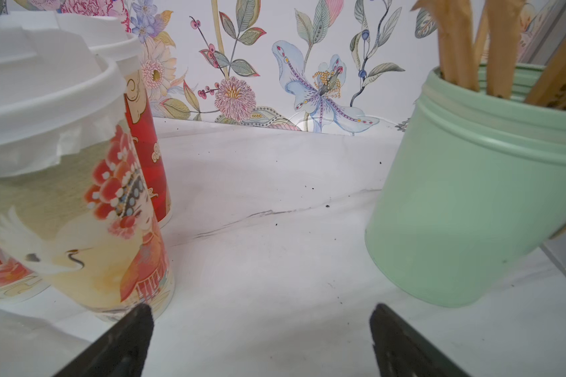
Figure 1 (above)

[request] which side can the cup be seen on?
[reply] Left
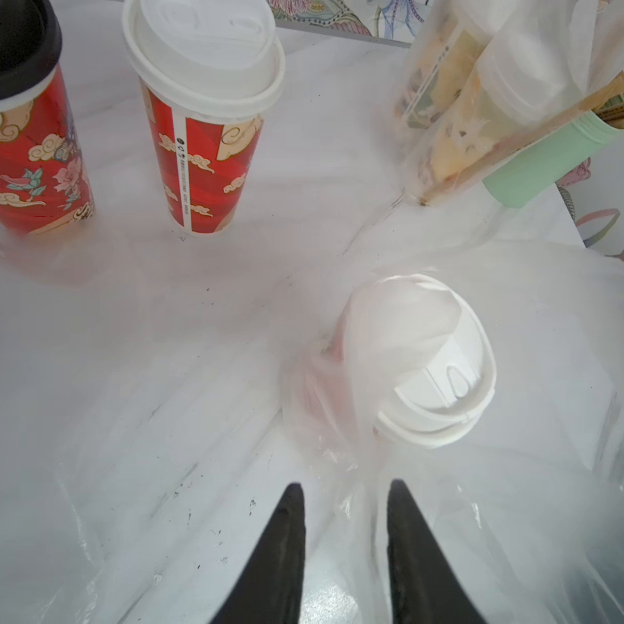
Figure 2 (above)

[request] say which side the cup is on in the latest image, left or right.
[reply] Left
